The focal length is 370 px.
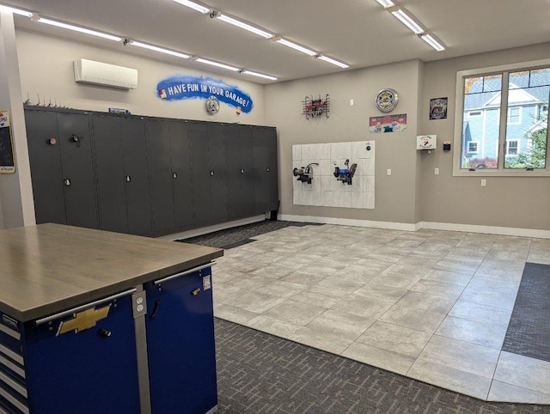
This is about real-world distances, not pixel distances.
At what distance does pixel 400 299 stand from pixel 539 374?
1417mm

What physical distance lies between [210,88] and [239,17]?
9.72 feet

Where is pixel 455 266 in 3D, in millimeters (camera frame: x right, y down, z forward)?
(2332, 770, 4832)

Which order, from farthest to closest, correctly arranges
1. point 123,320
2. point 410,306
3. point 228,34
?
1. point 228,34
2. point 410,306
3. point 123,320

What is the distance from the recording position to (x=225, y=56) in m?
6.40

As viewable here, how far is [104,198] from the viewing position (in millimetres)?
5445

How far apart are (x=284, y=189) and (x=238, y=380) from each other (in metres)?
6.73

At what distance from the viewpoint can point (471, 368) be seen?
252cm

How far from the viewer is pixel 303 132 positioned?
848cm

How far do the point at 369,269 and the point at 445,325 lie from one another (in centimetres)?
165

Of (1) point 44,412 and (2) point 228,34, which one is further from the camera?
(2) point 228,34

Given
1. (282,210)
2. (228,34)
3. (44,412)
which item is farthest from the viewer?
(282,210)

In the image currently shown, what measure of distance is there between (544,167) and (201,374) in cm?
669

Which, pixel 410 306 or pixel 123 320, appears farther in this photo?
pixel 410 306

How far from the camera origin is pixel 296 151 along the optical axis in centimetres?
857

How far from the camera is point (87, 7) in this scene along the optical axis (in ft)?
14.0

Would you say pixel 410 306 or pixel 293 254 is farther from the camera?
pixel 293 254

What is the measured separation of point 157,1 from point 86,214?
2.94 metres

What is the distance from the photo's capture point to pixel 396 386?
2348 millimetres

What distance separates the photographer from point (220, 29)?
5098 millimetres

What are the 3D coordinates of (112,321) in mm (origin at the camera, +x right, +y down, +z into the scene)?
(-698, 492, 1606)

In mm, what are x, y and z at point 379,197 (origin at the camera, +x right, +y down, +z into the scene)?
(2108, -200, 7570)

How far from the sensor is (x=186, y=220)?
6.62 m
